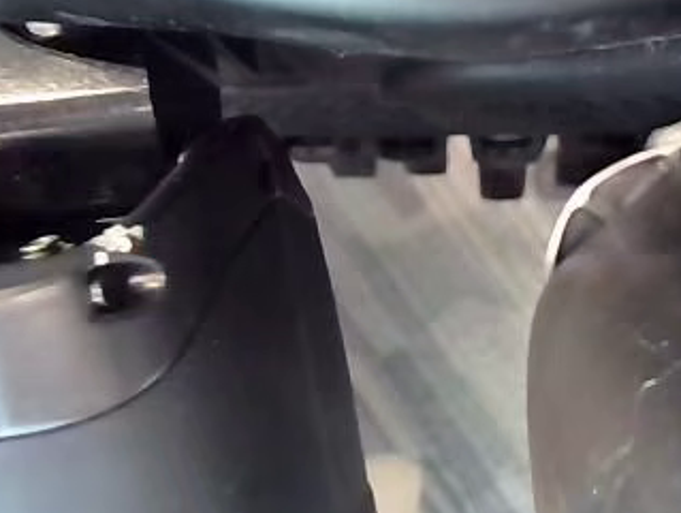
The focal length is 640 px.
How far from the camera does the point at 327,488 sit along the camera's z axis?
7.5 centimetres

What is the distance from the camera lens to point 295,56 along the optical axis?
0.066m

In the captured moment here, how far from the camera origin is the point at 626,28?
0.171 feet

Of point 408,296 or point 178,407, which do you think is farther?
point 408,296

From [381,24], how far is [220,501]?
0.144 ft

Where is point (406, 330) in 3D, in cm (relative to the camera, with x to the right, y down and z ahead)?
(7.1, 7.9, 68.9)

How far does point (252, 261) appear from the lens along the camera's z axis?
64 millimetres

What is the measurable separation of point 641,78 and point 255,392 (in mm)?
52

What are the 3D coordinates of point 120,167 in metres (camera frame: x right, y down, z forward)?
(-0.020, -0.008, 0.061)

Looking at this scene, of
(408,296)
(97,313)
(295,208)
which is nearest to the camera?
(97,313)

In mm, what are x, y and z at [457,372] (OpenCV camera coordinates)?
(124, 123, 675)

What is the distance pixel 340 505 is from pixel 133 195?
0.140ft

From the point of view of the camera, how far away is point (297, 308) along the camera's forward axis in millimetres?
71

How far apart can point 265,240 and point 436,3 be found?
0.029 m

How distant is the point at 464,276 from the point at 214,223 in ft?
2.087

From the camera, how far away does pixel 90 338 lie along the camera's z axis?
5.1cm

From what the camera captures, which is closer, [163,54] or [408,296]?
[163,54]

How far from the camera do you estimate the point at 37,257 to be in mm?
50

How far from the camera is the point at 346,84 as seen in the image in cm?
7.1

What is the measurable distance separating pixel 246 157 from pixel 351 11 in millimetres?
20

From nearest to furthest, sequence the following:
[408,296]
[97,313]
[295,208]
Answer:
[97,313] → [295,208] → [408,296]

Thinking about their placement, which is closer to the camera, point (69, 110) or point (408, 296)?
point (69, 110)

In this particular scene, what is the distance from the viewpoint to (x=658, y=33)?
0.053 meters
